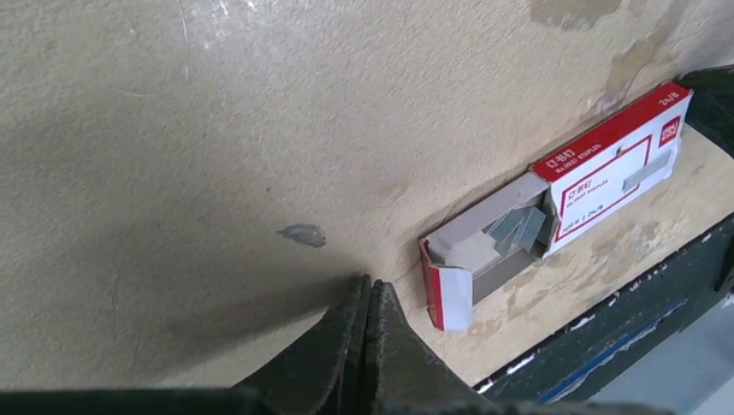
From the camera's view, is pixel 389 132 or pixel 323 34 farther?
pixel 389 132

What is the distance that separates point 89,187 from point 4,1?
0.03 m

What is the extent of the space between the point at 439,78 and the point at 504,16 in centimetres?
2.2

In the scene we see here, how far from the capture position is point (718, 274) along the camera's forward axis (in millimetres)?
366

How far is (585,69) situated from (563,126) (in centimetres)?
1.9

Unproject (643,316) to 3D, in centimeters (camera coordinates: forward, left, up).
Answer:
(32.3, -17.9, -7.1)

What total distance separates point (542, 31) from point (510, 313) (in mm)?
128

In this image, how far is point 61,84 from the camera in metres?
0.08

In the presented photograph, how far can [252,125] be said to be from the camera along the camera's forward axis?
0.337 feet

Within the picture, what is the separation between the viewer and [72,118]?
85 millimetres

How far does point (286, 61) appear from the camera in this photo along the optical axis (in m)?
0.10

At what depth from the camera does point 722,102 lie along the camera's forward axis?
0.542ft

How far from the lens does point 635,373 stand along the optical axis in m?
0.39

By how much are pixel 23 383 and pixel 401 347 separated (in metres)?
0.08

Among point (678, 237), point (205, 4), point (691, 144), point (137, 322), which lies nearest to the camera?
point (205, 4)

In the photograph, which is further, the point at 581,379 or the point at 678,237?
the point at 581,379

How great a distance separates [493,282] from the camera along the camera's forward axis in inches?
6.69

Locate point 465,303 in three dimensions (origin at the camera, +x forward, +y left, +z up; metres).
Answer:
(0.158, -0.030, -0.030)

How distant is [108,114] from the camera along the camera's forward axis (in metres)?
0.09

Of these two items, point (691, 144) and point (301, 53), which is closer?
point (301, 53)

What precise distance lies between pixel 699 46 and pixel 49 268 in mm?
208

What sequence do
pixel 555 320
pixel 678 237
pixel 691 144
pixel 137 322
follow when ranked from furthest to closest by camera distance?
pixel 678 237 → pixel 555 320 → pixel 691 144 → pixel 137 322

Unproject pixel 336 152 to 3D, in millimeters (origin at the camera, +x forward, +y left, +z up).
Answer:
(118, 7, 13)
